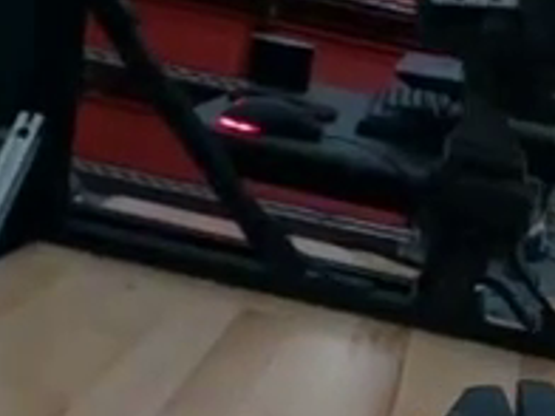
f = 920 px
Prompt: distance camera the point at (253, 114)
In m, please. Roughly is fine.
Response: 1.12 m.

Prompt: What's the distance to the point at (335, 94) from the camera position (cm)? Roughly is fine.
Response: 151 cm.

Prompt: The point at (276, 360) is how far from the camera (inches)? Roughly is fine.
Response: 26 in.

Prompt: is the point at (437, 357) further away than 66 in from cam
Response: No.

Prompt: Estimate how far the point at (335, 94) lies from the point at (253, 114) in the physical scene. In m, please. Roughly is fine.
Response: 0.41 m.

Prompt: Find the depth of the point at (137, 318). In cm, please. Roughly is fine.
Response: 69 cm.

